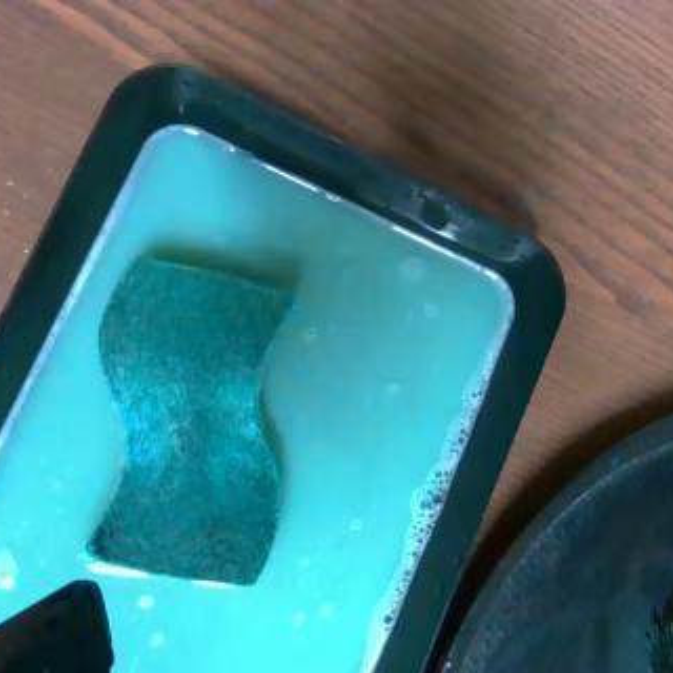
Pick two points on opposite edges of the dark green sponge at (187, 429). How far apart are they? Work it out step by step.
True span: about 11.3 cm
Endpoints: (178, 575), (198, 269)
Apparent span = sqrt((198 - 178)^2 + (575 - 269)^2) = 307 px
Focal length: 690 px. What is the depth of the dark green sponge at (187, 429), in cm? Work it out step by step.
Distance = focal length * true span / apparent span = 690 * 11.3 / 307 = 25.4 cm
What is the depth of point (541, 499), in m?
0.309
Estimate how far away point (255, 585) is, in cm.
27.7
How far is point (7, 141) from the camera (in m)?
0.269
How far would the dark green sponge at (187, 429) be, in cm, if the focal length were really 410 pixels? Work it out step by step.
Distance = focal length * true span / apparent span = 410 * 11.3 / 307 = 15.1 cm
